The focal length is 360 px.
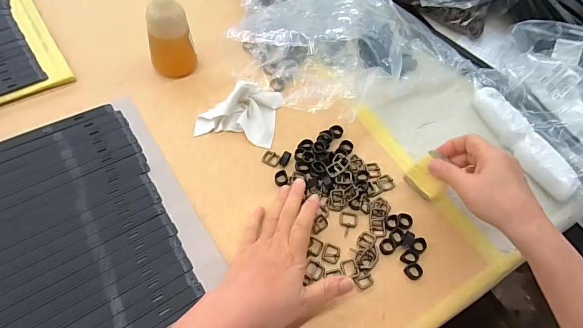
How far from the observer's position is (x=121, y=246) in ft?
1.307

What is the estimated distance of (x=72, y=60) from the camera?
21.19 inches

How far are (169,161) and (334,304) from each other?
0.881 feet

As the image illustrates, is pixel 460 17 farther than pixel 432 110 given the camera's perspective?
Yes

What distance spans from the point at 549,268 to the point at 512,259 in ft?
0.300

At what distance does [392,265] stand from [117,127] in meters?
0.396

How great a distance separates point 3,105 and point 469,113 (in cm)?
68.0

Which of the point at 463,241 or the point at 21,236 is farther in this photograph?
the point at 463,241

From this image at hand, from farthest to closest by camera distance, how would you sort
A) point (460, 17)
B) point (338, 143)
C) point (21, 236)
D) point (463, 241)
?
point (460, 17) → point (338, 143) → point (463, 241) → point (21, 236)

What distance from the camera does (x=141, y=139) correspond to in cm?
47.7

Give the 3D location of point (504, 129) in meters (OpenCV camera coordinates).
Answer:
(0.317, -0.051, 0.535)

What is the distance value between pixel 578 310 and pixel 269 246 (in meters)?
0.293

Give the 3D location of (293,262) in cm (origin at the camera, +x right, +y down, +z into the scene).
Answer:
(0.2, 10.1, 37.0)

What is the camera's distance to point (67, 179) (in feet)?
1.428

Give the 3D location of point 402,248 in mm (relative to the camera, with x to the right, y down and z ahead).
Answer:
(134, 101, 432)

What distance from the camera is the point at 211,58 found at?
0.585 meters

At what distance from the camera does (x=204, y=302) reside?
0.317 m

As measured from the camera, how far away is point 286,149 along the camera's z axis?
49.6 centimetres

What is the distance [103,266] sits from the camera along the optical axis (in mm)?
382

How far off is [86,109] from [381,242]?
0.429 metres

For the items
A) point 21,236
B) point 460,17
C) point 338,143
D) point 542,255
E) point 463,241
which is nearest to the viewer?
point 542,255

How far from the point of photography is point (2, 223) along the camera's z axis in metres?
0.392

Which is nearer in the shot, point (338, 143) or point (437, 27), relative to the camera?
point (338, 143)
